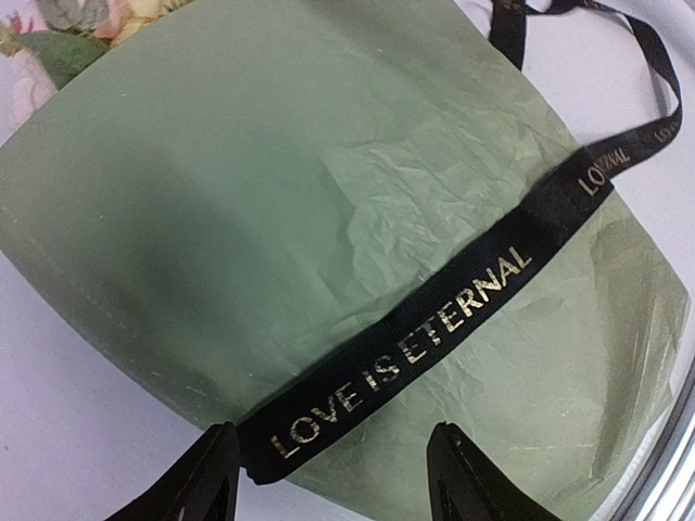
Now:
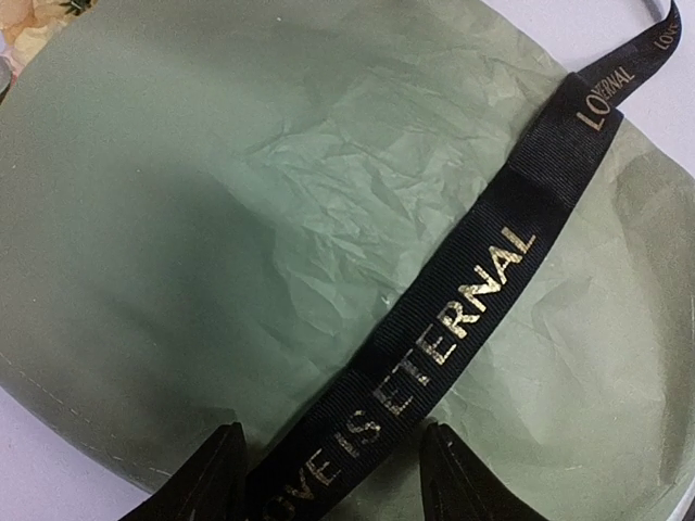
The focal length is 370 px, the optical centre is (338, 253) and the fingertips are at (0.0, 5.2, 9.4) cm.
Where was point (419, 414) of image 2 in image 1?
[427, 365]
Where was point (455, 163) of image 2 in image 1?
[484, 194]
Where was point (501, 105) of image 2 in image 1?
[523, 161]
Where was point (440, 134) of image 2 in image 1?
[478, 171]
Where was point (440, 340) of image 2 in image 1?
[454, 314]
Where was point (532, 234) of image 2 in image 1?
[529, 257]
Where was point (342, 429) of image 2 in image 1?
[370, 368]
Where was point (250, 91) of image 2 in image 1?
[354, 101]
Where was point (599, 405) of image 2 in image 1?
[557, 399]
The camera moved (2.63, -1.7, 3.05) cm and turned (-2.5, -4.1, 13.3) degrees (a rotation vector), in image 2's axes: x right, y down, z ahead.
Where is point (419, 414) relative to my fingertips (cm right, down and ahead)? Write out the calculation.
Match in image 1: (427, 365)
Lens distortion: too large to triangulate
Estimated depth ~ 8.8 cm
Right of the camera ~ 2.1 cm
Down from the camera ~ 4.1 cm
From the fingertips = (right, down, depth) - fingertips = (2.1, 4.1, 8.8) - (0.0, 5.2, 9.4) = (2.1, -1.1, -0.6) cm
Between the fingers? maybe
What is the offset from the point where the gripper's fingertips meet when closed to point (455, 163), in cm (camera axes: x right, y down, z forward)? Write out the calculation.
Match in image 1: (484, 194)
Lens distortion: too large to triangulate
Estimated depth ~ 9.9 cm
Right of the camera ~ 3.3 cm
Down from the camera ~ -2.6 cm
From the fingertips = (right, down, depth) - fingertips = (3.3, -2.6, 9.9) - (0.0, 5.2, 9.4) = (3.3, -7.8, 0.5) cm
Between the fingers? no
